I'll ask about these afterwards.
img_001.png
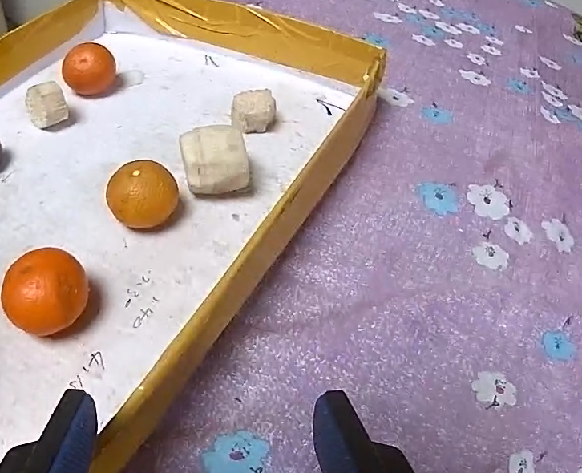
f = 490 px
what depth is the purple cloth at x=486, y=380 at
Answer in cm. about 18.7 cm
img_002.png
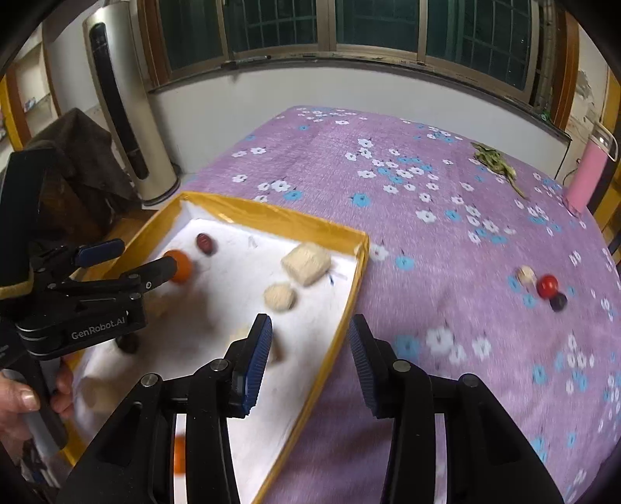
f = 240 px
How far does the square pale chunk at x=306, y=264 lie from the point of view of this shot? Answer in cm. about 19.3 cm
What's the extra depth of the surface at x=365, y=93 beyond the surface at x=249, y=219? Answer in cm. about 68.2 cm
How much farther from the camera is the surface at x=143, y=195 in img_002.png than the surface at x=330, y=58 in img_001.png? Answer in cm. 119.7 cm
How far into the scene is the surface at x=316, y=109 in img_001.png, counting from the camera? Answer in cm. about 29.6 cm
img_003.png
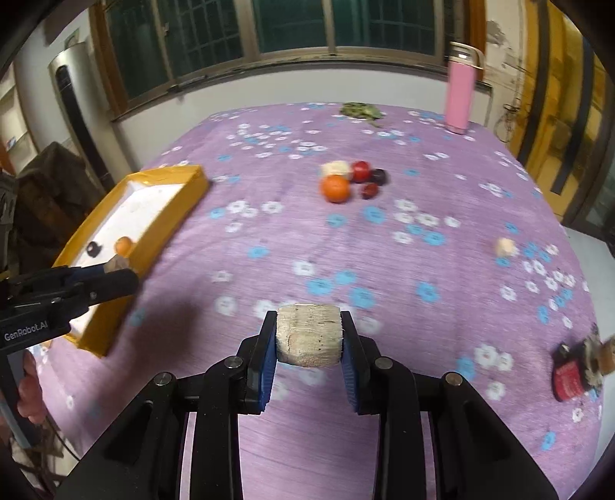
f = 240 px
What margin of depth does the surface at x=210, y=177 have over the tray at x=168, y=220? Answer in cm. about 9.7 cm
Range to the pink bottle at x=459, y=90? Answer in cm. about 34.8 cm
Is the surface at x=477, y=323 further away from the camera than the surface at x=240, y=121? nope
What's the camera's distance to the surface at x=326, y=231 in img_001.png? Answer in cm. about 23.0 cm
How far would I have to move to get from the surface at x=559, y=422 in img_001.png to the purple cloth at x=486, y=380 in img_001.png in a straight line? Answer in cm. about 4.1 cm
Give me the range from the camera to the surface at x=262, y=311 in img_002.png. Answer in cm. about 19.7 cm
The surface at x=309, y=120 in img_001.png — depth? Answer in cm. about 28.8 cm
